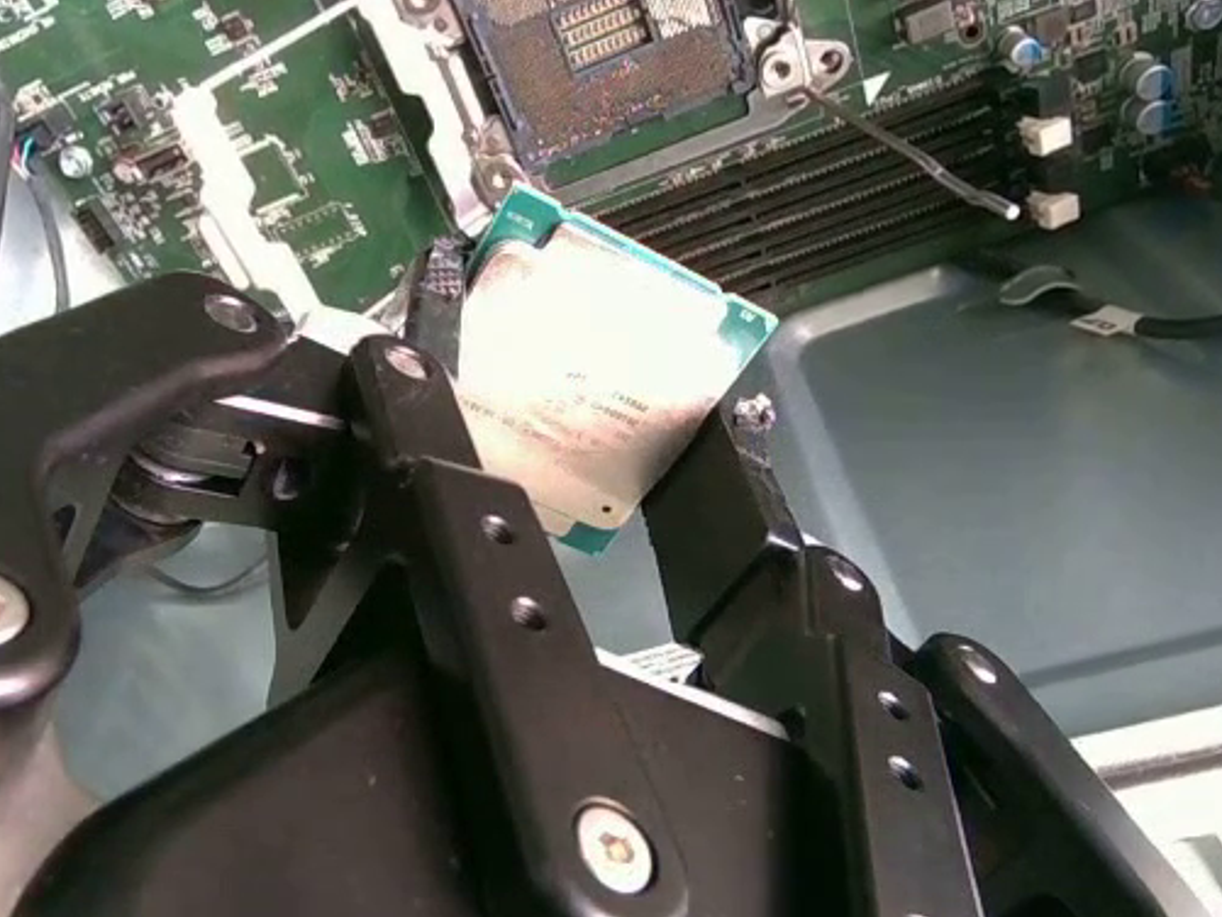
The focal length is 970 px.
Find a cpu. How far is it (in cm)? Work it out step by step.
Location: (591, 369)
Endpoints: (462, 302), (686, 440)
Apparent size = √((686 - 462)² + (440 - 302)²) = 263 px
Physical size ≈ 4.1 cm
Distance = focal length · physical size / apparent size = 970 · 4.1 / 263 = 15.1 cm
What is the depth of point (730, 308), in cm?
14.4
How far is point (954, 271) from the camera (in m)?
0.256
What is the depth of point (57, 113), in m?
0.236
